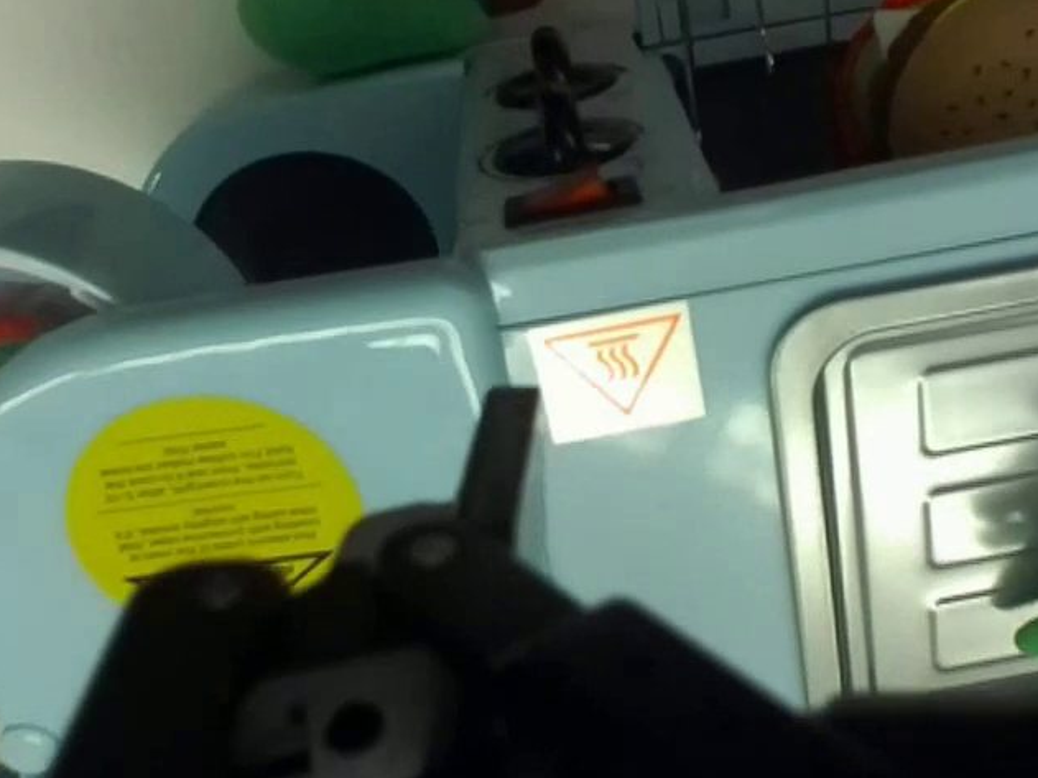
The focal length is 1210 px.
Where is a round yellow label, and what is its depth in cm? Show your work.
Pixel: (209, 481)
Edges: (66, 506), (353, 485)
Size in pixels = sqrt((353 - 66)^2 + (506 - 485)^2) = 288 px
True size ≈ 6.3 cm
Depth = focal length * true size / size in pixels = 1210 * 6.3 / 288 = 26.5 cm
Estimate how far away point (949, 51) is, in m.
0.312
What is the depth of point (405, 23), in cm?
38.9
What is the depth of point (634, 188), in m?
0.284
